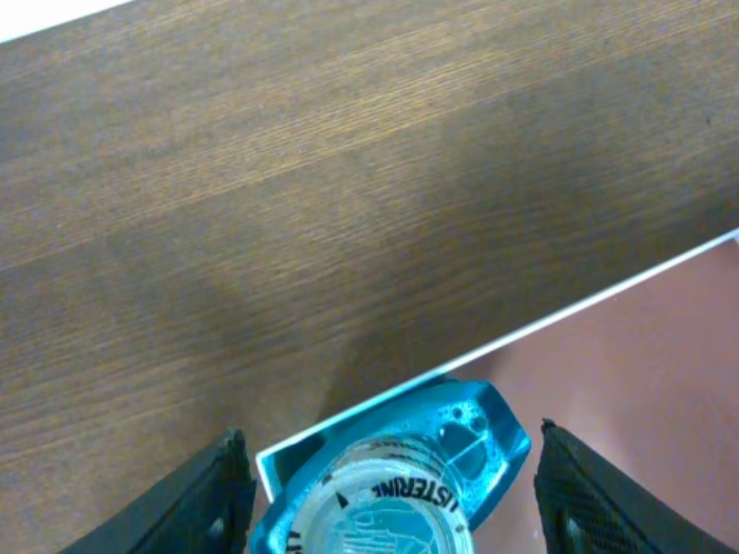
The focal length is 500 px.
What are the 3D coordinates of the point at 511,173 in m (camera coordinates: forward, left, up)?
(0.276, -0.080, 0.058)

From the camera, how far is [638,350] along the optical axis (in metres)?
0.248

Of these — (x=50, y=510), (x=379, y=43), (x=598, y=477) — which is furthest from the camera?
(x=379, y=43)

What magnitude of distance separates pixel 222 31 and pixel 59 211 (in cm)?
14.6

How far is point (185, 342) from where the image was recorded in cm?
27.4

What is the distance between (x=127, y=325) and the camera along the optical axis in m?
0.279

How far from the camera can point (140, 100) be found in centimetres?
31.0

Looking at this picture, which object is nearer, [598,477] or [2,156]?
[598,477]

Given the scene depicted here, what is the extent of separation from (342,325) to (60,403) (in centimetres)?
15.6

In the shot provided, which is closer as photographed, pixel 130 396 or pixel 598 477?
pixel 598 477

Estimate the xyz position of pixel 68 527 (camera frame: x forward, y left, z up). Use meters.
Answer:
(0.258, 0.151, -0.126)

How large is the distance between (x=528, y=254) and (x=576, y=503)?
0.668 ft

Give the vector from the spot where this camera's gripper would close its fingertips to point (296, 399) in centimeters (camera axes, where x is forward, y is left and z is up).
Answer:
(16.6, 4.2, -2.9)

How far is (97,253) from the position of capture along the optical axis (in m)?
0.291

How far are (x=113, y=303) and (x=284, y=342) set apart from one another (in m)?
0.099

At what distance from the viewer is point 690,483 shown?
0.232 metres

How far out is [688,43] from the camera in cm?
28.3

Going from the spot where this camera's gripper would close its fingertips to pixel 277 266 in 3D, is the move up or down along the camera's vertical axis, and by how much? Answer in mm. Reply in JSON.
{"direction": "up", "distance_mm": 39}

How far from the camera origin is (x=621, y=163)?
0.271m

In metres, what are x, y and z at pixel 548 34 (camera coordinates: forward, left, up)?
(0.293, -0.108, 0.146)

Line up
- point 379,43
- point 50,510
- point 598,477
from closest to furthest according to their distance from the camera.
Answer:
point 598,477 → point 50,510 → point 379,43

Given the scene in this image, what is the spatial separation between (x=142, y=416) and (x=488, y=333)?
0.611 ft

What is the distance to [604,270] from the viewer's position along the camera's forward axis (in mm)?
259

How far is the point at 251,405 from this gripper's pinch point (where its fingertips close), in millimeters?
183

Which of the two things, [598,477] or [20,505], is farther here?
[20,505]

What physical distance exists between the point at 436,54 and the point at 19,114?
0.843 ft

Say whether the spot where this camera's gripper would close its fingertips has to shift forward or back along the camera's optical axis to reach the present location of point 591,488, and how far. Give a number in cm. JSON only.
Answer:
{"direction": "back", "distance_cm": 2.7}
